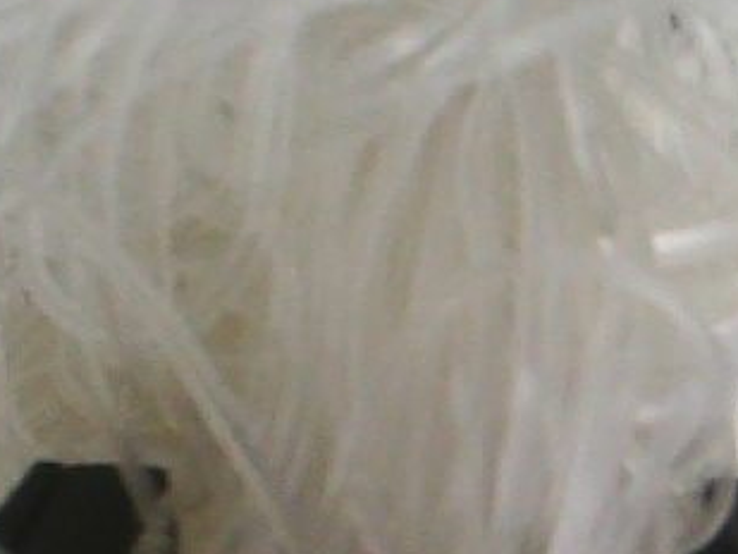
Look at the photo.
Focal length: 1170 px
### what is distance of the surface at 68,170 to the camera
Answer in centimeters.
12.6 cm

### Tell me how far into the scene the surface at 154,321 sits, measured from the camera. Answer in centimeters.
11.5 cm

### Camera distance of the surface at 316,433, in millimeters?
108 mm

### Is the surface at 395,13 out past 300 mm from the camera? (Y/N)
N

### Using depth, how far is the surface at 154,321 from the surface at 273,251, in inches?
0.5 in

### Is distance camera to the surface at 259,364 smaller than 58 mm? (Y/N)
N

